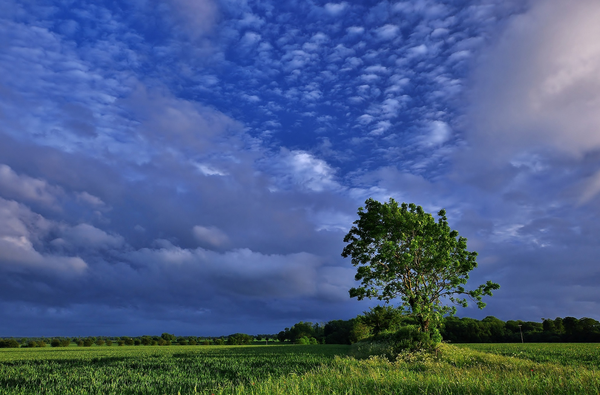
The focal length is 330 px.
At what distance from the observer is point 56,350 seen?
57.5 meters

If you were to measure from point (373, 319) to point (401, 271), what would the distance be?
4219cm

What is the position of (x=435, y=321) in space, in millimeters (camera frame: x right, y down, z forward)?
(11320, 10607, 27684)

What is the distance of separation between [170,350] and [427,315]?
46900 mm

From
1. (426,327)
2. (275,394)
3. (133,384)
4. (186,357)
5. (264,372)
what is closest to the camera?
(275,394)

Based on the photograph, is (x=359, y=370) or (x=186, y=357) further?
(x=186, y=357)

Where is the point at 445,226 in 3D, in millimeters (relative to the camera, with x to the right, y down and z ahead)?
(13775, 3045, 31972)

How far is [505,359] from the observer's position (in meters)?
22.3

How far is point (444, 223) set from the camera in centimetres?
3269

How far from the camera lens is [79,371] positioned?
19.5m

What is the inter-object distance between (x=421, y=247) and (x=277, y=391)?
24226 mm

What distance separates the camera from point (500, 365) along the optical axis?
58.6 feet

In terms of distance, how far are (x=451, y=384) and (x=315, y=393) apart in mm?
4181

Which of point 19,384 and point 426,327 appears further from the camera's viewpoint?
point 426,327

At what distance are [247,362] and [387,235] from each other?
55.0ft

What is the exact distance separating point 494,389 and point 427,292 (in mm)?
22708

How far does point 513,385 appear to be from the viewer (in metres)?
8.98

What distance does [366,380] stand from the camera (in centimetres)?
1091

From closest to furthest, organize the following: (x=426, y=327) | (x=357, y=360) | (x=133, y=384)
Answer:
(x=133, y=384) < (x=357, y=360) < (x=426, y=327)

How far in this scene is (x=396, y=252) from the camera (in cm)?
2956

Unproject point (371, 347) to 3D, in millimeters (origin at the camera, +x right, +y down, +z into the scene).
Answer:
(7203, 15469, 33042)

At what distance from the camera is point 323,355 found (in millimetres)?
33130

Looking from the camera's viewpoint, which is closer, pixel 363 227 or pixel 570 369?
pixel 570 369
